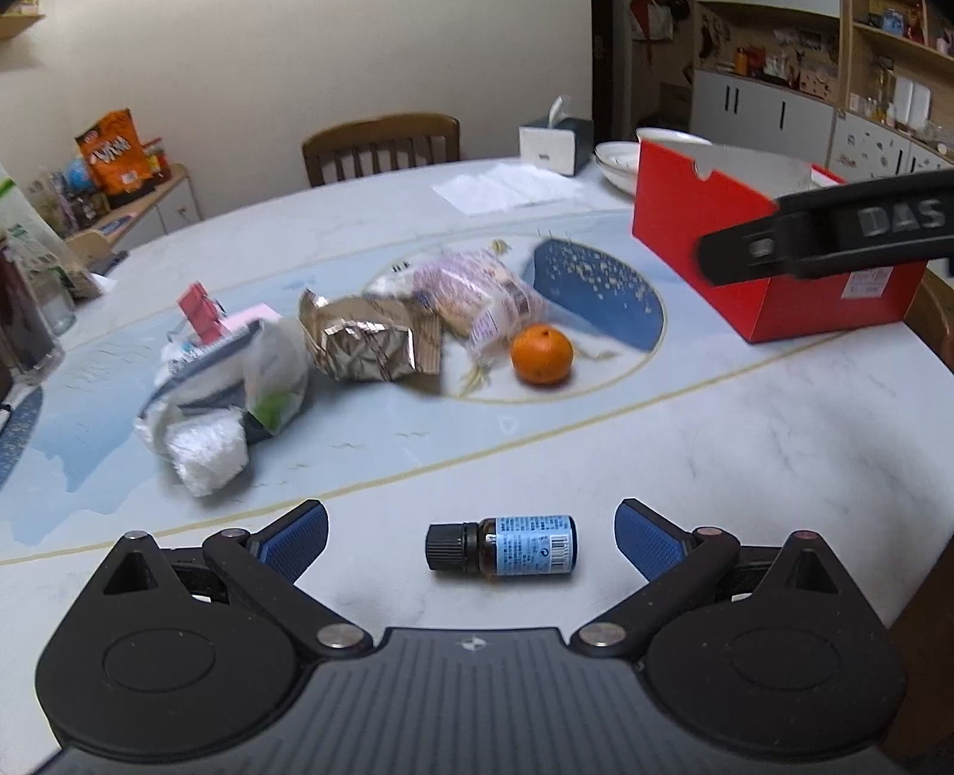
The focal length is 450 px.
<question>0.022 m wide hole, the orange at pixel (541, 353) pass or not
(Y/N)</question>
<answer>N.</answer>
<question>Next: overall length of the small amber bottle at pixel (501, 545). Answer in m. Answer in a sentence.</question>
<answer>I'd put the small amber bottle at pixel (501, 545) at 0.061 m.</answer>
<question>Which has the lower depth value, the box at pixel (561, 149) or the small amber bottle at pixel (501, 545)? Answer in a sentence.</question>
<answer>It's the small amber bottle.</answer>
